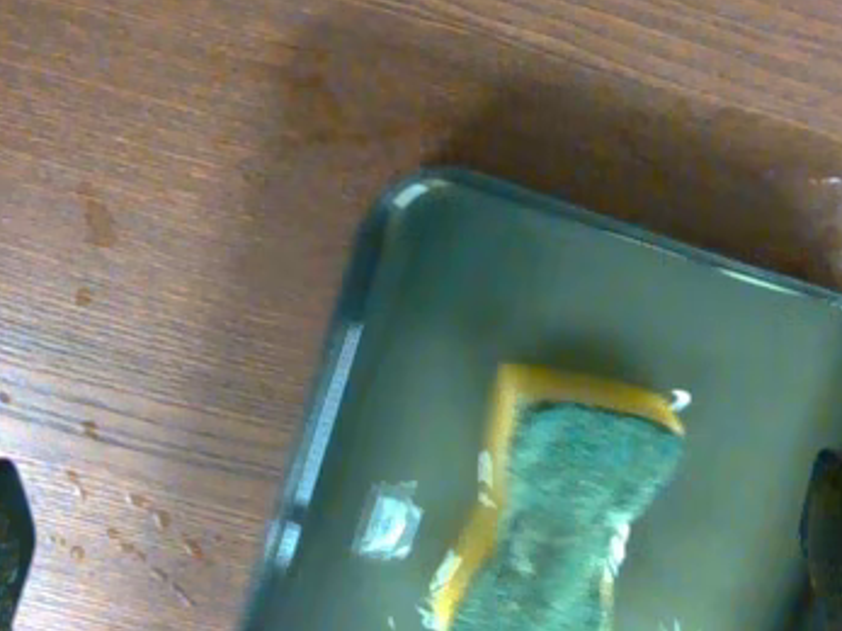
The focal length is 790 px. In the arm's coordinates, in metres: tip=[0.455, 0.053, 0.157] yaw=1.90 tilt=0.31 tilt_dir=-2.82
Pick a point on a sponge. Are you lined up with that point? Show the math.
Sponge: at (583, 435)
Spot straight below the gripper: (417, 249)
Offset right in the image ≈ 0.051 m
Offset up in the image ≈ -0.052 m
Image right, in the arm's axes = (cos(yaw), sin(yaw)) = (cos(1.90), sin(1.90)) = (-0.323, 0.946)
Image up, in the arm's axes = (-sin(yaw), cos(yaw)) = (-0.946, -0.323)
Move = offset right · image right + offset up · image up = 0.051 · (-0.323, 0.946) + (-0.052) · (-0.946, -0.323) = (0.033, 0.065) m
Goal = tip + move = (0.455, 0.053) + (0.033, 0.065) = (0.488, 0.118) m
Distance to move = √(0.033² + 0.065²) = 0.073 m
Lined up (within 0.02 m)? 0.073 ≥ 0.02, so no
